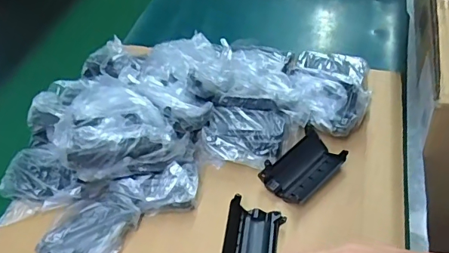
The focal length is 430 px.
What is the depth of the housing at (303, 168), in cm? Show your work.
Endpoints: (268, 190), (322, 141)
True size ≈ 6.6 cm
Size in the image = √((322 − 268)² + (190 − 141)²) = 73 px
Depth = focal length × true size / size in the image = 430 × 6.6 / 73 = 38.9 cm
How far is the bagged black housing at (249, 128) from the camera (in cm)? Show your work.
Endpoints: (201, 131), (287, 131)
True size ≈ 7.8 cm
Size in the image = 287 − 201 = 86 px
Depth = focal length × true size / size in the image = 430 × 7.8 / 86 = 39.0 cm
